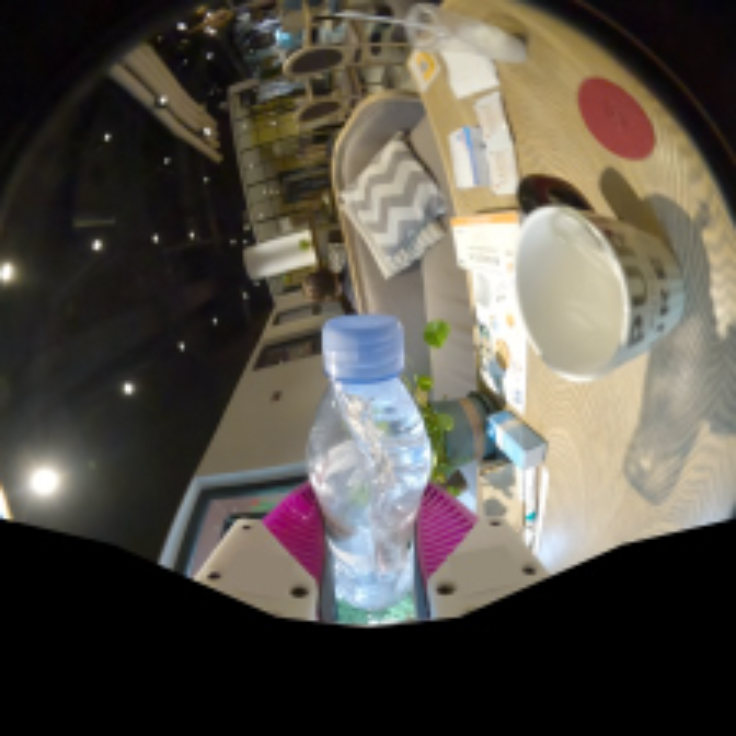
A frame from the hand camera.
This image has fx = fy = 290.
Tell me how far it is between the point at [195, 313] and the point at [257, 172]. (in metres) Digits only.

3.61

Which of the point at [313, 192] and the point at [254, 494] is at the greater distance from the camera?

point at [313, 192]

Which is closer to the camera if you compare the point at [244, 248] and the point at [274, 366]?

point at [274, 366]

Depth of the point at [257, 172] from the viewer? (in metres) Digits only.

4.62

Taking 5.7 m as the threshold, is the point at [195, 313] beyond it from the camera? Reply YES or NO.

NO

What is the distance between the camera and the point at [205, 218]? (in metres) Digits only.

3.74

